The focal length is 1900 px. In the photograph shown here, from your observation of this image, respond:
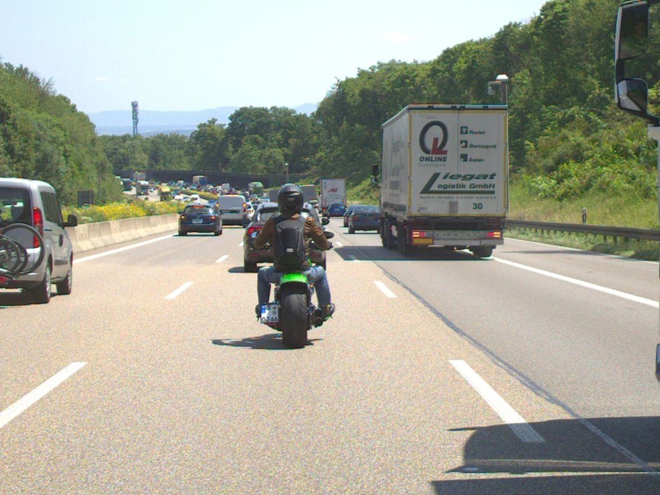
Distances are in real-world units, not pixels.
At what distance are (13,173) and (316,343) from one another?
9.52 meters

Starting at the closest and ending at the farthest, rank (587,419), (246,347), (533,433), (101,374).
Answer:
(533,433), (587,419), (101,374), (246,347)

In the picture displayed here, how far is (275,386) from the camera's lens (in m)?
15.1

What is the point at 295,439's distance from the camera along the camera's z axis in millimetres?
11765

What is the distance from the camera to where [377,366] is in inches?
664

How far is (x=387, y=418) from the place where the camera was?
12863mm

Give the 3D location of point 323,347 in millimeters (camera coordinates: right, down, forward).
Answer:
(-61, 980, 18721)

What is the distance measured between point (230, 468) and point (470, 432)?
87.8 inches

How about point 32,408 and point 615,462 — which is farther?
point 32,408

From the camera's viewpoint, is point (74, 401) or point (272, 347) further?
point (272, 347)

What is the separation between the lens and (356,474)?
10287 millimetres

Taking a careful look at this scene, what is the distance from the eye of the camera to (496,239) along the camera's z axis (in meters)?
48.3

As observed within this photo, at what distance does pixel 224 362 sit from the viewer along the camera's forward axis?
17.2 m

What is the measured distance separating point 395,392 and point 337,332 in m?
6.47

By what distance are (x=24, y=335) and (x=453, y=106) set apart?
95.7 feet

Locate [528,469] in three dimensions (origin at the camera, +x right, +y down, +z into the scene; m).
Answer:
(1.11, 1.22, 10.60)

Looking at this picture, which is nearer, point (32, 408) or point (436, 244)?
point (32, 408)

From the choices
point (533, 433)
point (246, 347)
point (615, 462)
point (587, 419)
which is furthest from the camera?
point (246, 347)

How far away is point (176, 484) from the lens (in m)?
9.87

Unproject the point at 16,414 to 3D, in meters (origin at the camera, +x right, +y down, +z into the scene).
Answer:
(-2.16, 1.14, 13.04)

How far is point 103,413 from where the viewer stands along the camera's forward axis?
13059 mm

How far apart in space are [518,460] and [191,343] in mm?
8987

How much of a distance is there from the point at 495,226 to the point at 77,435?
122 ft
